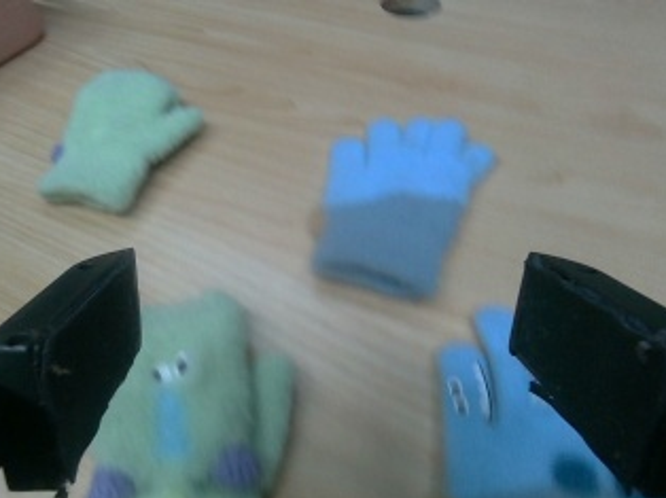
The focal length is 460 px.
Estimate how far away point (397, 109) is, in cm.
30.0
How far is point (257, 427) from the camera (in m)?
0.17
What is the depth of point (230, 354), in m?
0.18
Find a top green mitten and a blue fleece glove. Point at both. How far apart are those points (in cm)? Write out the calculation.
Top green mitten: at (132, 123), depth ≈ 27.4 cm
Blue fleece glove: at (406, 174), depth ≈ 24.8 cm
Difference in the image plane ≈ 16.0 cm
Depth difference = 27.4 - 24.8 = 2.6 cm
Total distance = √(difference in the image plane² + depth difference²) = √(16.0² + 2.6²) = 16.2 cm
